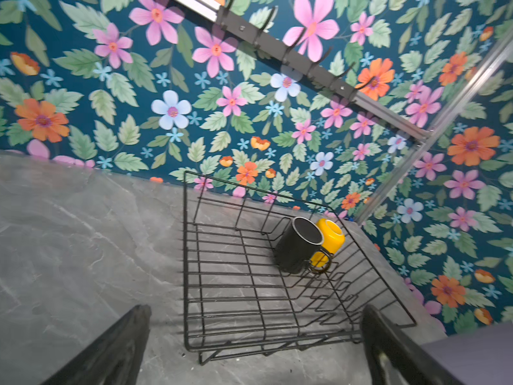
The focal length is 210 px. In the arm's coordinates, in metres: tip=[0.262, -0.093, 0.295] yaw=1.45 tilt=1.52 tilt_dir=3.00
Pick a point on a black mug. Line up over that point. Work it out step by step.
Black mug: pixel (298, 245)
Going straight down, the gripper lands: below the picture
Error right in the picture ≈ 0.179 m
Error up in the picture ≈ 0.292 m
Picture right, in the arm's axes = (cos(yaw), sin(yaw)) = (cos(1.45), sin(1.45)) = (0.121, 0.993)
Picture up, in the arm's axes = (-sin(yaw), cos(yaw)) = (-0.993, 0.121)
Move = error right · picture right + error up · picture up = 0.179 · (0.121, 0.993) + 0.292 · (-0.993, 0.121) = (-0.268, 0.213) m
Goal = tip + move = (0.262, -0.093) + (-0.268, 0.213) = (-0.006, 0.120) m
Length of the move = √((-0.268)² + 0.213²) = 0.342 m
Lined up before the move (within 0.02 m)? 0.342 ≥ 0.02, so no
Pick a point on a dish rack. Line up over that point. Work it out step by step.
Dish rack: pixel (256, 309)
Going straight down, the gripper lands: below the picture
Error right in the picture ≈ 0.127 m
Error up in the picture ≈ 0.207 m
Picture right, in the arm's axes = (cos(yaw), sin(yaw)) = (cos(1.45), sin(1.45)) = (0.121, 0.993)
Picture up, in the arm's axes = (-sin(yaw), cos(yaw)) = (-0.993, 0.121)
Move = error right · picture right + error up · picture up = 0.127 · (0.121, 0.993) + 0.207 · (-0.993, 0.121) = (-0.190, 0.151) m
Goal = tip + move = (0.262, -0.093) + (-0.190, 0.151) = (0.072, 0.058) m
Length of the move = √((-0.190)² + 0.151²) = 0.243 m
Lined up before the move (within 0.02 m)? 0.243 ≥ 0.02, so no
